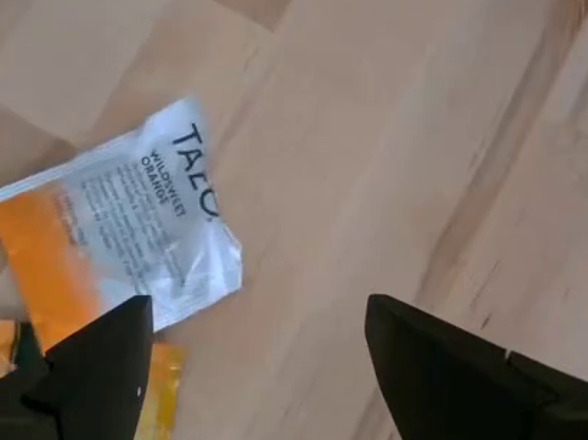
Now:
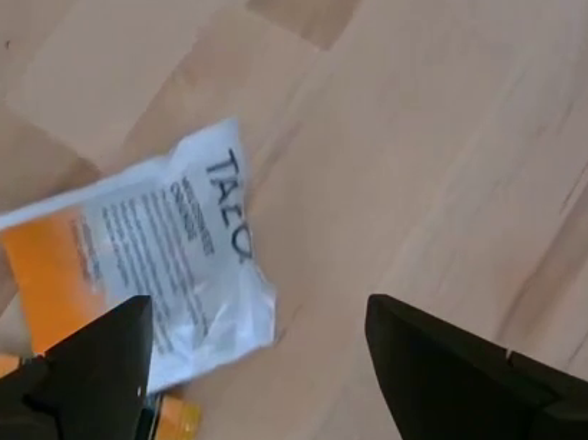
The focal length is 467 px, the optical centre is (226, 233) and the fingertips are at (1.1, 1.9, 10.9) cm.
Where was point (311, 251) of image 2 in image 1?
[270, 208]
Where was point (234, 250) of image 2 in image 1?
[202, 210]
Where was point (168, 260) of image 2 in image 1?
[144, 223]
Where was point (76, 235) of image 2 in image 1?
[59, 207]
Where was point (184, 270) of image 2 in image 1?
[159, 231]
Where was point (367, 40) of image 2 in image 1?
[308, 22]
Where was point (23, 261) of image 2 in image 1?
[11, 234]
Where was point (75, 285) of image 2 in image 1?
[62, 253]
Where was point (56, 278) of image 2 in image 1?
[44, 248]
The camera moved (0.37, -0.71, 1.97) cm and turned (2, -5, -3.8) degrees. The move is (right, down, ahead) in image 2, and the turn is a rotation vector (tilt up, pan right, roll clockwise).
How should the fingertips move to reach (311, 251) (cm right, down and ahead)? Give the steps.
Same point in image 1: (270, 208)
Lens distortion: small
Without the rotation = (270, 208) rotated by (-2, 5, 3.8) degrees = (313, 228)
Parallax in y = 228 − 251 = -23 px
Pixels from centre = 228 − 233 = -5 px
Depth = (focal length × move down − pixels from centre × move ahead) / parallax = (467 × (-0.71) − (-5) × 1.97) / (-23) = (-331.57 − (-9.85)) / (-23) = -321.72 / (-23) = 14.0 cm
Right of the camera = (x − centre x) × depth / focal length = (311 − 226) × 14.0 / 467 = 2.5 cm
Down from the camera = (y − centre y) × depth / focal length = (251 − 233) × 14.0 / 467 = 0.5 cm
Offset = (right, down, depth) − fingertips = (2.5, 0.5, 14.0) − (1.1, 1.9, 10.9) = (1.4, -1.4, 3.1) cm
Between the fingers? no
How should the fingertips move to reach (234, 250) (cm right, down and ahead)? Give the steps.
Same point in image 1: (202, 210)
Lens distortion: small
Without the rotation = (202, 210) rotated by (-2, 5, 3.8) degrees = (244, 226)
Parallax in y = 226 − 250 = -24 px
Pixels from centre = 226 − 233 = -7 px
Depth = (focal length × move down − pixels from centre × move ahead) / parallax = (467 × (-0.71) − (-7) × 1.97) / (-24) = (-331.57 − (-13.79)) / (-24) = -317.78 / (-24) = 13.2 cm
Right of the camera = (x − centre x) × depth / focal length = (234 − 226) × 13.2 / 467 = 0.2 cm
Down from the camera = (y − centre y) × depth / focal length = (250 − 233) × 13.2 / 467 = 0.5 cm
Offset = (right, down, depth) − fingertips = (0.2, 0.5, 13.2) − (1.1, 1.9, 10.9) = (-0.9, -1.4, 2.3) cm
Between the fingers? no
